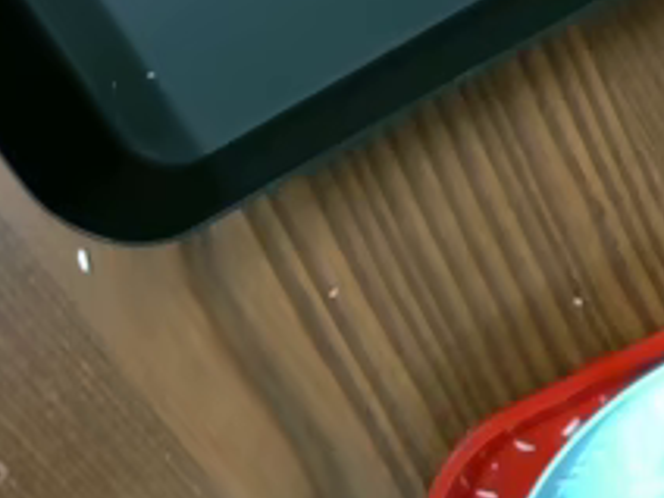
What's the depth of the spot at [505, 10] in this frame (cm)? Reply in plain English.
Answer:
Relative to the camera, the spot at [505, 10] sits at a depth of 24.6 centimetres.
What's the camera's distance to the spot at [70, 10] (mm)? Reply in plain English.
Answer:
The spot at [70, 10] has a depth from the camera of 265 millimetres.
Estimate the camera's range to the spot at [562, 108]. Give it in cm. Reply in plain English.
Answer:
The camera is separated from the spot at [562, 108] by 26.1 centimetres.
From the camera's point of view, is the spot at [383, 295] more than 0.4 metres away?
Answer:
Nope
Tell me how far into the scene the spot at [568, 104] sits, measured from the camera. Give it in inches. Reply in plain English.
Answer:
Along the camera's viewing axis, the spot at [568, 104] is 10.3 inches out.
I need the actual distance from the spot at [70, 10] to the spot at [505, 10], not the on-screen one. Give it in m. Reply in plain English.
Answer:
A string stretched from the spot at [70, 10] to the spot at [505, 10] would measure 0.103 metres.
